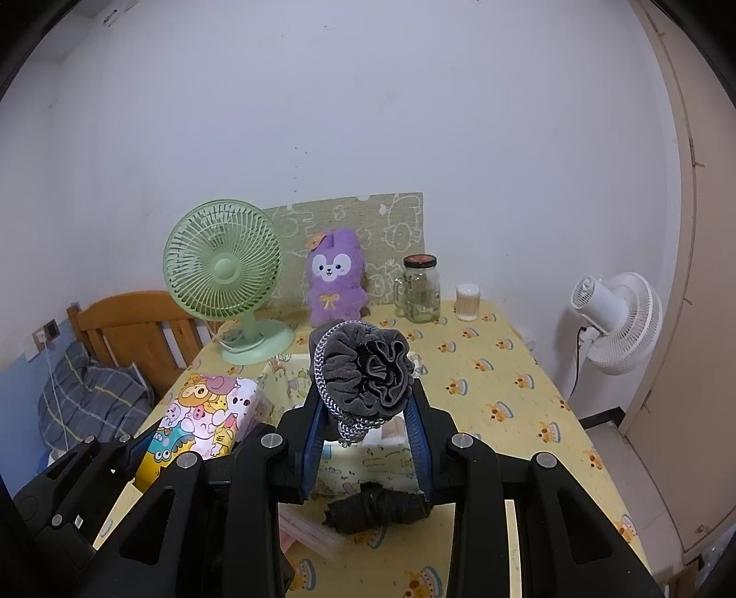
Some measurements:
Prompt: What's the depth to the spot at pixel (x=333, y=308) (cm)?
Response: It's 61 cm away.

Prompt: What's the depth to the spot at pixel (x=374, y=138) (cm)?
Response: It's 56 cm away.

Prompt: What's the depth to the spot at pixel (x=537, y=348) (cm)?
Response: It's 78 cm away.

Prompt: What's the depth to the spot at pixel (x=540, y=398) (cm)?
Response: It's 36 cm away.

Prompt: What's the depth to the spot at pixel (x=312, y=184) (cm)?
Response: It's 61 cm away.

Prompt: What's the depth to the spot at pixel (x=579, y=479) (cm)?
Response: It's 22 cm away.

